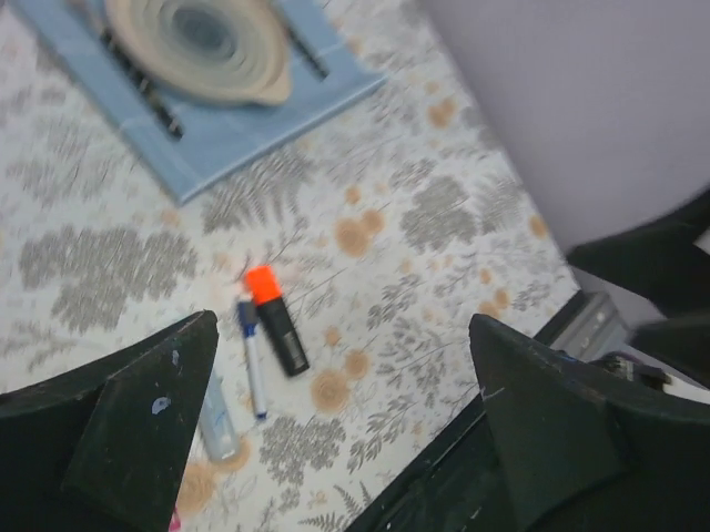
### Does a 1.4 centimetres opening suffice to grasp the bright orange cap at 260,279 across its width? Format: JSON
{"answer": false}

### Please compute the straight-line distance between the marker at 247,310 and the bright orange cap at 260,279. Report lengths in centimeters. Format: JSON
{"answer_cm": 3.1}

